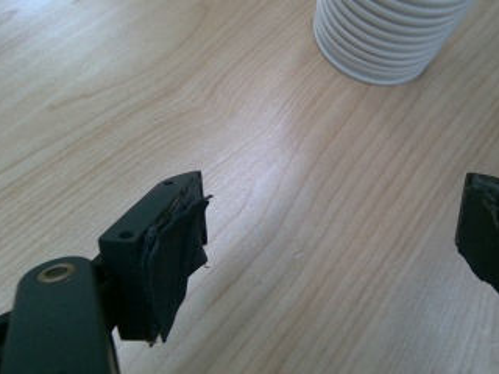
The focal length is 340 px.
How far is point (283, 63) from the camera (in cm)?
18.4
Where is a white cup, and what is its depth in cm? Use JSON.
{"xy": [381, 36], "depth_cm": 15.7}
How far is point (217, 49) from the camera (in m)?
0.181
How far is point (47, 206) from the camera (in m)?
0.139
